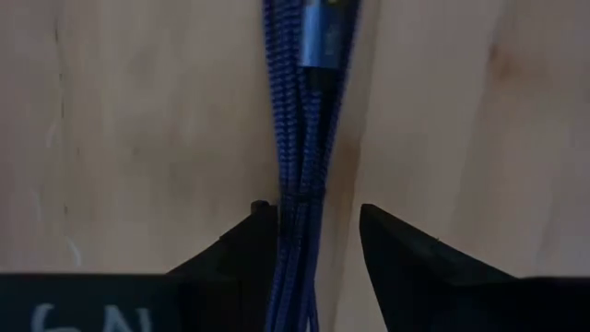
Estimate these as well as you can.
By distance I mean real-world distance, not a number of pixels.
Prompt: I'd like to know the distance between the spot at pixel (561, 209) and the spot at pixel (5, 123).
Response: 0.238 metres

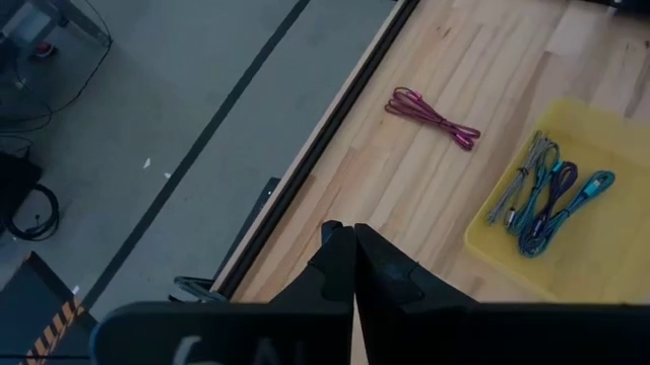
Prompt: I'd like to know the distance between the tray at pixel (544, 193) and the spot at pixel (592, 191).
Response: 0.055 metres

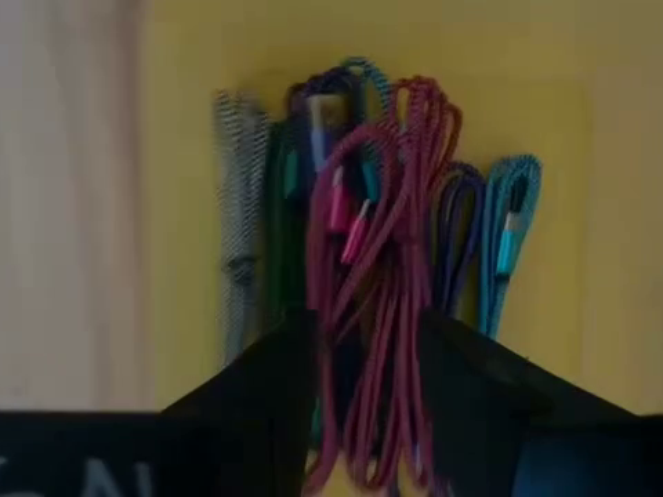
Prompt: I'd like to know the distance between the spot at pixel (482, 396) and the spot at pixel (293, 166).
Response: 0.130 metres

